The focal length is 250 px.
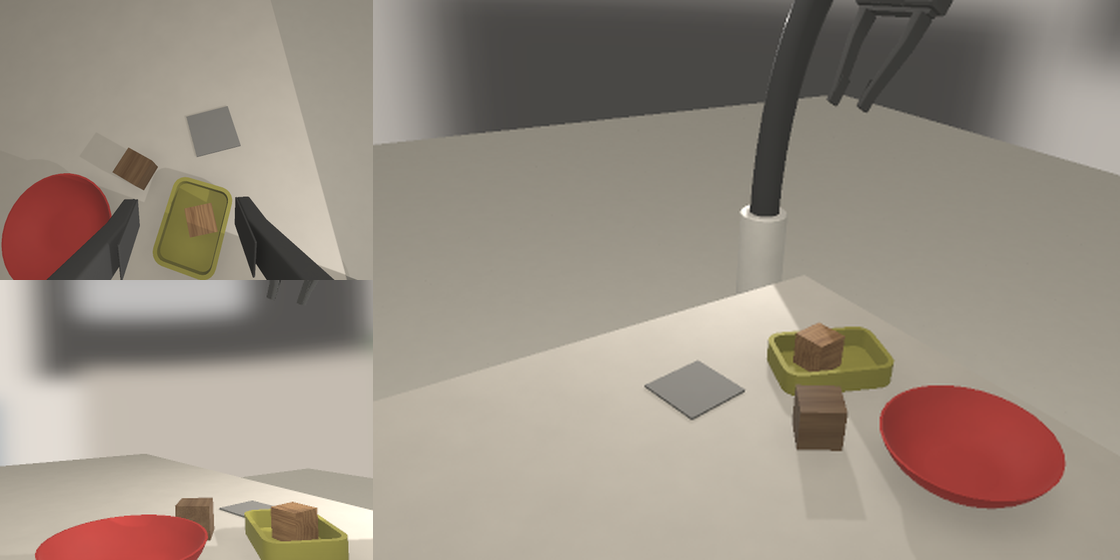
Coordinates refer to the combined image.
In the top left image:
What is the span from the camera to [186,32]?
561 mm

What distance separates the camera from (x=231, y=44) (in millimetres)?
539

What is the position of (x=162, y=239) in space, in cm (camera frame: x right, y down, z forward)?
(-4.1, 16.5, 40.8)

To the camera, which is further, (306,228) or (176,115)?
(176,115)

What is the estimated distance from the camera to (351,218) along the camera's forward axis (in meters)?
1.193

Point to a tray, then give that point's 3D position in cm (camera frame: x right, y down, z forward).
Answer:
(175, 231), at (-1.9, 15.8, 42.1)

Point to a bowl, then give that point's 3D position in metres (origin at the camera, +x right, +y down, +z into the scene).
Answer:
(51, 224), at (-0.244, 0.153, 0.443)

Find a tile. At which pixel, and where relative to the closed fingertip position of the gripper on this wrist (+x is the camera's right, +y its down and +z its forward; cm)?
(212, 131), offset (5.1, -4.9, 36.3)

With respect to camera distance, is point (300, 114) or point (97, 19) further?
point (97, 19)

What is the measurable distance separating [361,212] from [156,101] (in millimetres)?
1229

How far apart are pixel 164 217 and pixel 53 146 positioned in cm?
27.7

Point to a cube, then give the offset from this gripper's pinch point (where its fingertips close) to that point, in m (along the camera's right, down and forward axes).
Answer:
[200,220], offset (0.022, 0.092, 0.271)

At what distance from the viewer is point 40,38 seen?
59.4cm

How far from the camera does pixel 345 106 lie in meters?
1.381

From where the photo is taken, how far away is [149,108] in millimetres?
506

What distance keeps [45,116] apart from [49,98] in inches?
1.75

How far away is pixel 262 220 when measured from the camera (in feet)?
0.298

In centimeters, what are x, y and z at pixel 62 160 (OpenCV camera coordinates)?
(-24.7, 4.0, 48.6)

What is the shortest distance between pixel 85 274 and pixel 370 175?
1534 mm

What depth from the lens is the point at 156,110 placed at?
50.3 cm
